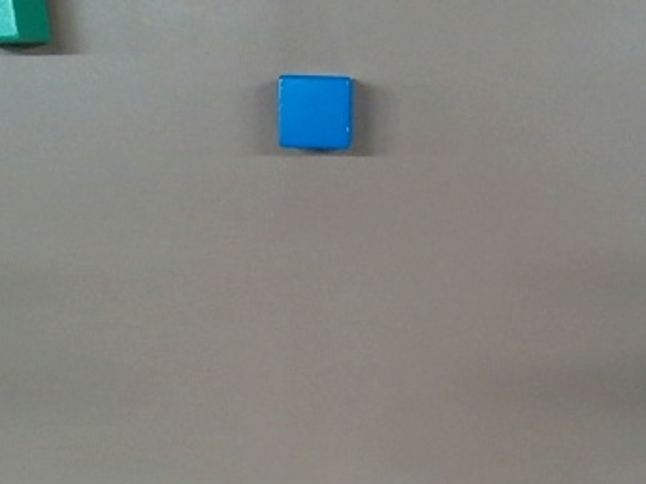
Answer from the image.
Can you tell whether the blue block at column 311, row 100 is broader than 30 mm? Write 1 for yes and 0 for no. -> 1
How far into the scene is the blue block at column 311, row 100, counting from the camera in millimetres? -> 510
